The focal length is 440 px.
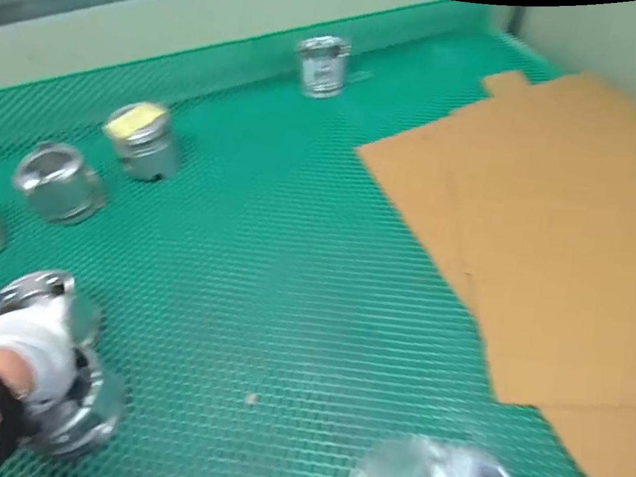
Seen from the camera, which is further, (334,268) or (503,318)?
(503,318)

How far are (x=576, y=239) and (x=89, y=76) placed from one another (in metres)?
0.898

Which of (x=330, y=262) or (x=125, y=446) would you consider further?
(x=330, y=262)

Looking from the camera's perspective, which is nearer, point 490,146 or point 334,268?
point 334,268

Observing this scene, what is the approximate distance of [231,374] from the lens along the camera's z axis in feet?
1.722

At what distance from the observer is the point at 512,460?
45.1cm

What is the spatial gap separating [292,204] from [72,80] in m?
0.480

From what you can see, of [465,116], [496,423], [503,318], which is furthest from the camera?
[465,116]

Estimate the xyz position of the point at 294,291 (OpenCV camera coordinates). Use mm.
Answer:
(-31, 71, 594)

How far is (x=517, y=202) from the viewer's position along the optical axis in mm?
789

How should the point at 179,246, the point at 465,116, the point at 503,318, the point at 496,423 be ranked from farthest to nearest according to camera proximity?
1. the point at 465,116
2. the point at 503,318
3. the point at 179,246
4. the point at 496,423

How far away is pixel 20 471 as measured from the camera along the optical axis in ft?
1.530

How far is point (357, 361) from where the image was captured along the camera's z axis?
0.528 metres

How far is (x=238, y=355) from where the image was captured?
1.771 ft

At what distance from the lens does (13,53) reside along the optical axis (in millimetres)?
1188

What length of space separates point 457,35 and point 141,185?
0.713 meters

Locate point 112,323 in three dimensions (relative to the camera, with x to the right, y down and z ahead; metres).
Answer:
(-0.265, 0.109, 0.572)

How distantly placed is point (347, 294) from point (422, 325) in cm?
10.4

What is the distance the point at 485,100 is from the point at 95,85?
73.4cm

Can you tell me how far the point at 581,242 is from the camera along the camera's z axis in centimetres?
71.9

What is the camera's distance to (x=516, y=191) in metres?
0.792

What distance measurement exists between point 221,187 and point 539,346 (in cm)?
57.2

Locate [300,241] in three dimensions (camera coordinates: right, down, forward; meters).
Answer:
(-0.026, 0.004, 0.647)
